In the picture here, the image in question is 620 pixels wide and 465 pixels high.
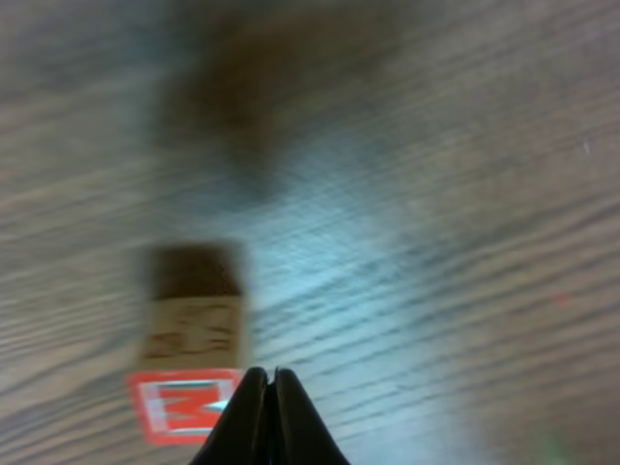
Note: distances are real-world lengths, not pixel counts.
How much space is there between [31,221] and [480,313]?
0.466ft

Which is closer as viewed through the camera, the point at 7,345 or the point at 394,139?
the point at 394,139

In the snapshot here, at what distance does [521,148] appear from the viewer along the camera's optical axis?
0.394ft

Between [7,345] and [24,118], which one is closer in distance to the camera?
[24,118]

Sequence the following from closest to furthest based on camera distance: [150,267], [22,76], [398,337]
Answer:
[22,76] < [150,267] < [398,337]

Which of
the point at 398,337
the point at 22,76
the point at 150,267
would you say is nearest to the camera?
the point at 22,76

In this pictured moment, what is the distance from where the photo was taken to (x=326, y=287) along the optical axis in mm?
138

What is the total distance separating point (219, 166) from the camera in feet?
0.378

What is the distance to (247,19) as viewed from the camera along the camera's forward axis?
9.9 centimetres

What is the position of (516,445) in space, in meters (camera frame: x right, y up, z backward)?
(0.083, -0.087, -0.184)

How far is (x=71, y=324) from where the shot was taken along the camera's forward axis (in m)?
0.136

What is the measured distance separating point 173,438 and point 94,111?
9.4 cm

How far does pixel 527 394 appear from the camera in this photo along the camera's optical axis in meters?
0.169

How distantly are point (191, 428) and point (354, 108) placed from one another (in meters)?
0.099

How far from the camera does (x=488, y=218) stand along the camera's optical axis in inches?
5.10

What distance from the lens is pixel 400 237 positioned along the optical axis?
0.428ft

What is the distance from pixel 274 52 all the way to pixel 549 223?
0.092 m

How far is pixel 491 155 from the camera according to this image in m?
0.120

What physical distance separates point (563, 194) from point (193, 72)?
10.6cm

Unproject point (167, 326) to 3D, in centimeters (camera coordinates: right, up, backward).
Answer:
(-4.2, -2.8, -12.6)

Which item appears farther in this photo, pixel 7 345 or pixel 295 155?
pixel 7 345

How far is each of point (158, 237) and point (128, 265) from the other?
14 mm

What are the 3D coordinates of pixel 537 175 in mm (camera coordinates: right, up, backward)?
(62, 16, -124)
